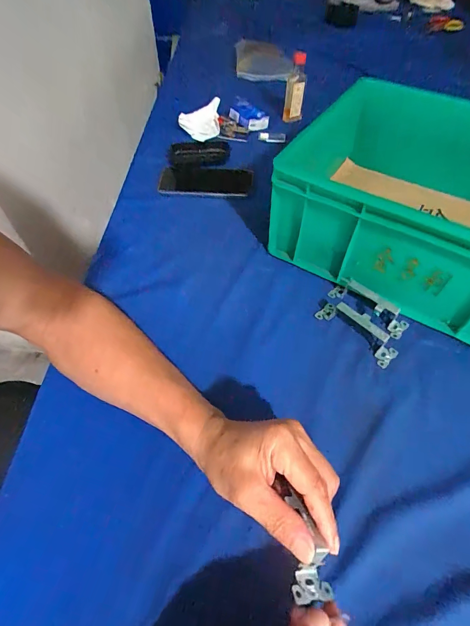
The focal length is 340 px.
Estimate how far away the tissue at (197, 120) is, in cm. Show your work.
Endpoints: (215, 96), (215, 137)
True size ~ 8.1 cm
Size in the image = 137 - 96 = 41 px
Distance from the camera = focal length * true size / size in the image = 340 * 8.1 / 41 = 67.2 cm
